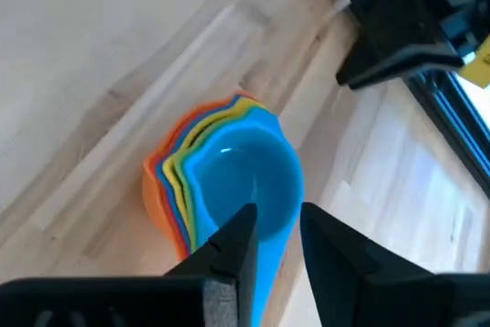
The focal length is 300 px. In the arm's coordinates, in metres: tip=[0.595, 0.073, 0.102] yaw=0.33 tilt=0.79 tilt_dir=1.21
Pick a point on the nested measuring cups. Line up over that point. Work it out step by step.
Nested measuring cups: at (226, 185)
Where the gripper would land: (186, 220)
Offset right in the picture ~ 0.000 m
Offset up in the picture ~ 0.017 m
Picture right, in the arm's axes = (cos(yaw), sin(yaw)) = (cos(0.33), sin(0.33)) = (0.946, 0.324)
Picture up, in the arm's axes = (-sin(yaw), cos(yaw)) = (-0.324, 0.946)
Move = offset right * picture right + offset up * picture up = 0.000 * (0.946, 0.324) + 0.017 * (-0.324, 0.946) = (-0.006, 0.016) m
Target = tip + move = (0.595, 0.073) + (-0.006, 0.016) = (0.589, 0.089) m
Length of the move = sqrt((-0.006)**2 + 0.016**2) = 0.017 m
Already lined up (within 0.02 m)? 0.017 < 0.02, so yes
